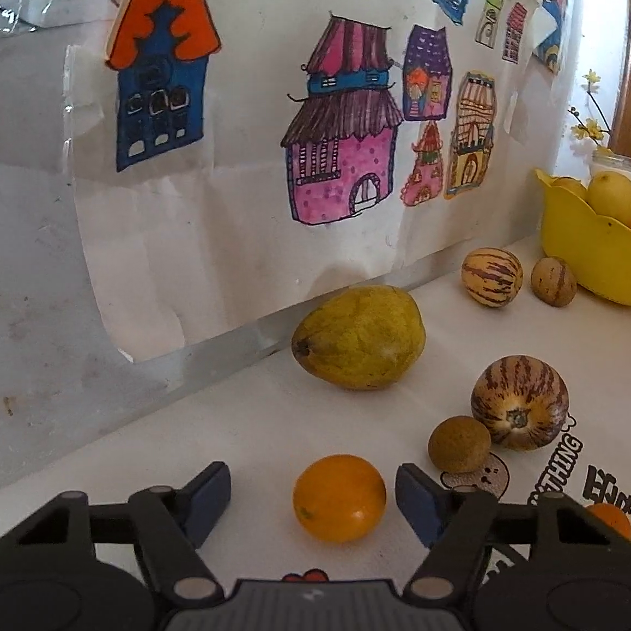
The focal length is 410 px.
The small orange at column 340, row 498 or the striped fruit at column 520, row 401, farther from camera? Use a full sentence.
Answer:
Between the small orange at column 340, row 498 and the striped fruit at column 520, row 401, the greater distance from the camera belongs to the striped fruit.
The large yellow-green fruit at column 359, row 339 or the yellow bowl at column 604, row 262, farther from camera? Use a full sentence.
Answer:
Between the large yellow-green fruit at column 359, row 339 and the yellow bowl at column 604, row 262, the greater distance from the camera belongs to the yellow bowl.
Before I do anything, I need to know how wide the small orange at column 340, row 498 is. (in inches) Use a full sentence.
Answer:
The small orange at column 340, row 498 is roughly 1.4 in across.
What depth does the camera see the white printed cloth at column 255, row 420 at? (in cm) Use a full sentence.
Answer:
Measured from the camera, the white printed cloth at column 255, row 420 is 19.5 cm away.
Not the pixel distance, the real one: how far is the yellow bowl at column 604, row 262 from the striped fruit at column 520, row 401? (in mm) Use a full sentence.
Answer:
Taking depth into account, the yellow bowl at column 604, row 262 and the striped fruit at column 520, row 401 are 273 mm apart.
